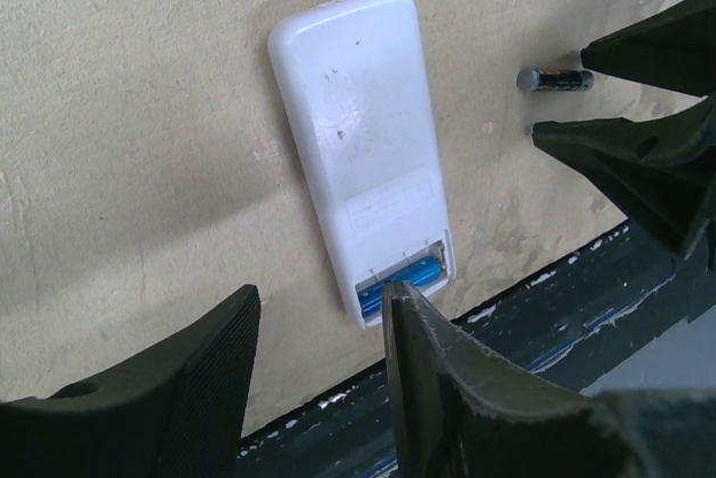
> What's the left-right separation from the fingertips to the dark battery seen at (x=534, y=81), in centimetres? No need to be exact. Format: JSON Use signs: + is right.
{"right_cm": 9}
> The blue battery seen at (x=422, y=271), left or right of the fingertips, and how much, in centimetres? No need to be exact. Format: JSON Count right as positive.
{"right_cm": 4}
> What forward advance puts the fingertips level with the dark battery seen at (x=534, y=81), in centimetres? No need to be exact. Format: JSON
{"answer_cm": 11}
